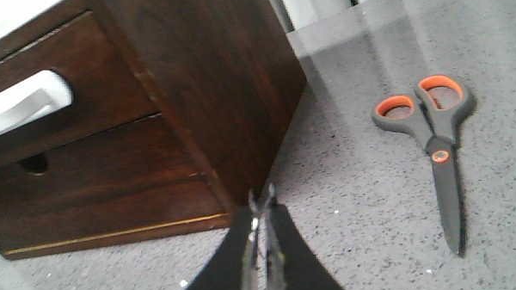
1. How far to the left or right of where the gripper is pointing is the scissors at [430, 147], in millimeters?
Right: 125 mm
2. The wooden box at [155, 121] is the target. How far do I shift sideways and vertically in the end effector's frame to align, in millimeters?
Left: 75 mm, down: 38 mm
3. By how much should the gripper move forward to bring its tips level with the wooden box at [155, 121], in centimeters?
19.0 cm
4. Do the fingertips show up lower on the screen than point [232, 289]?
No
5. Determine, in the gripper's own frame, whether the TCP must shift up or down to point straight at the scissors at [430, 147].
Down
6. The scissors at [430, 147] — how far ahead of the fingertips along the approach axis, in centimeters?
18.0 cm
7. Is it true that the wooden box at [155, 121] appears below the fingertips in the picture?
No
